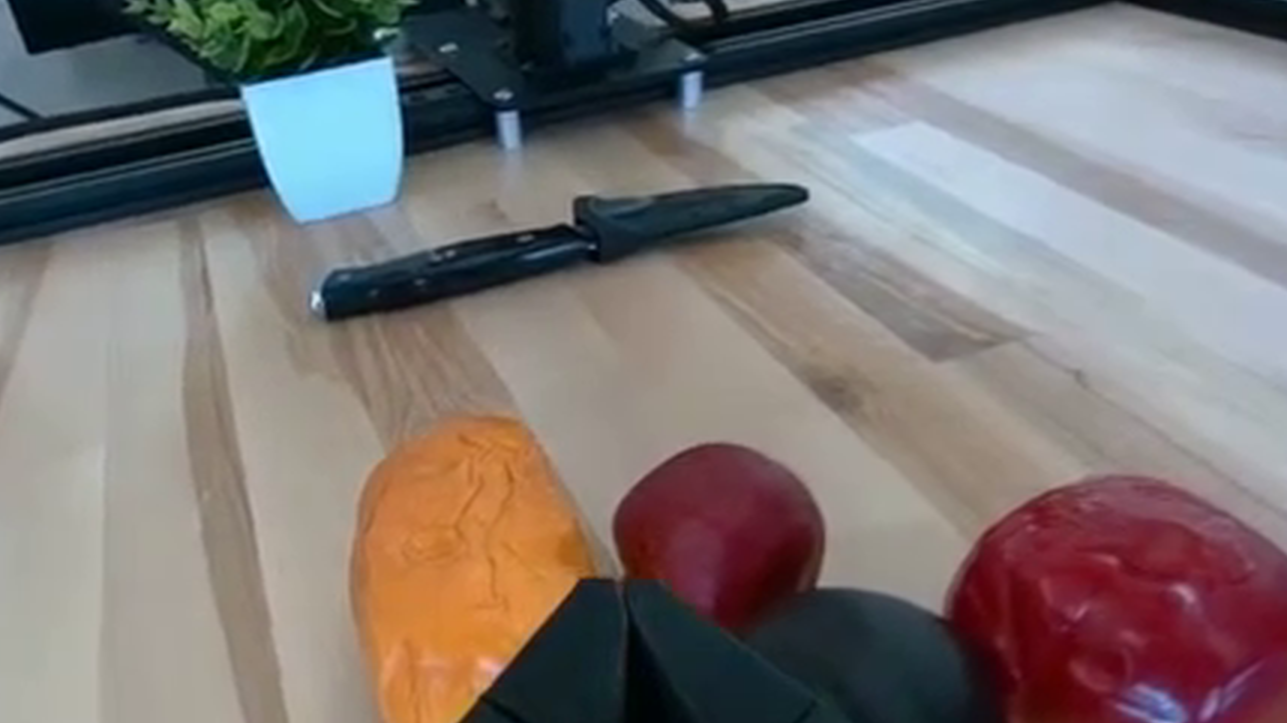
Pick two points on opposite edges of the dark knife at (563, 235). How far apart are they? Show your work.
True size ≈ 20.0 cm
Opposite edges: (314, 293), (791, 184)
Size in pixels = √((791 − 314)² + (293 − 184)²) = 489 px
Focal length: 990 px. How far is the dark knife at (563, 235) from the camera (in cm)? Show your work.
Distance = focal length × true size ÷ size in pixels = 990 × 20.0 ÷ 489 = 40.5 cm
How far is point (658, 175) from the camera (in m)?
0.462
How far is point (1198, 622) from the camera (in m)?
0.164
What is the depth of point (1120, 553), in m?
0.174
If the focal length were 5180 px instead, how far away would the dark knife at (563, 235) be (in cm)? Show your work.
Distance = focal length × true size ÷ size in pixels = 5180 × 20.0 ÷ 489 = 211.9 cm
